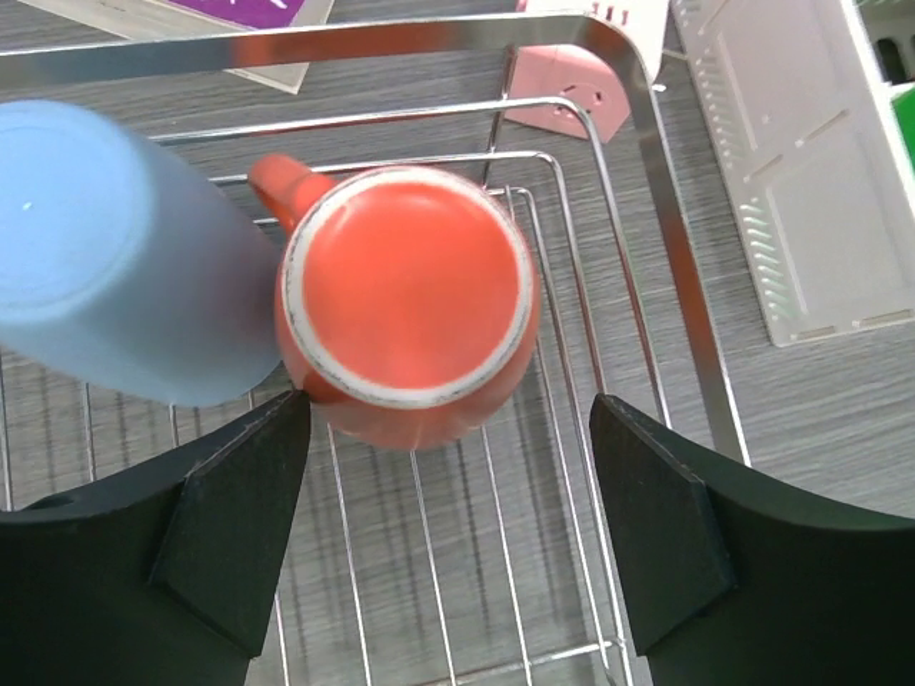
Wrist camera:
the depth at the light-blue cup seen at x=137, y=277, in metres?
0.123 metres or so.
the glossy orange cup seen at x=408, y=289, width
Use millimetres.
Around 60 millimetres across.
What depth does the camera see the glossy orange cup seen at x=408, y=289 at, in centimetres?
Depth: 12.7 centimetres.
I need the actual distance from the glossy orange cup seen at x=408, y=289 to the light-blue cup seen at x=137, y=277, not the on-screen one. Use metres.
Close to 0.060 metres.
